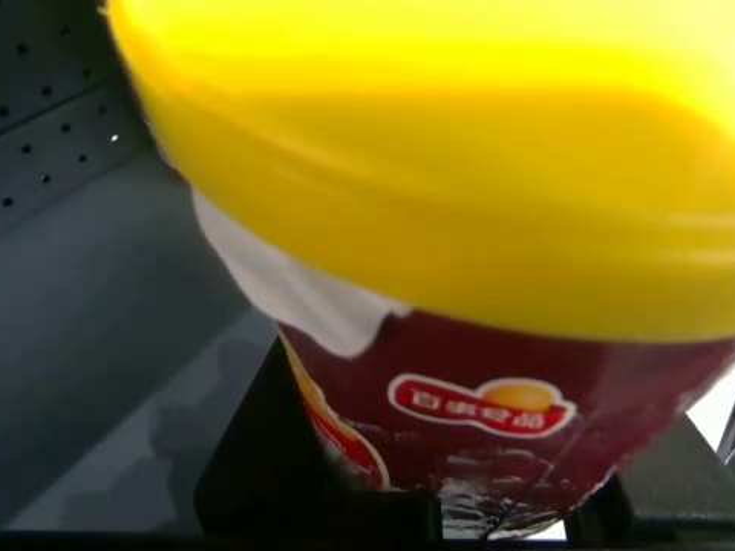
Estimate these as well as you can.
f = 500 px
In this image, which is closer: the spot at (8, 244) or the spot at (209, 415)?
The spot at (209, 415)
In this image, which is closer: the spot at (65, 414) or the spot at (51, 77)?
The spot at (65, 414)
In this image, which is closer: the spot at (34, 42) or the spot at (140, 473)?
The spot at (140, 473)
How much distance separates the camera from the spot at (210, 440), in cm?
Approx. 24.5 cm
Could you work out the distance between the spot at (209, 415) and the spot at (140, 473), in cm?
Approx. 3.8 cm
Report the point-to-point distance between the spot at (65, 414) and the spot at (8, 244). Give it in cm.
Approx. 12.2 cm
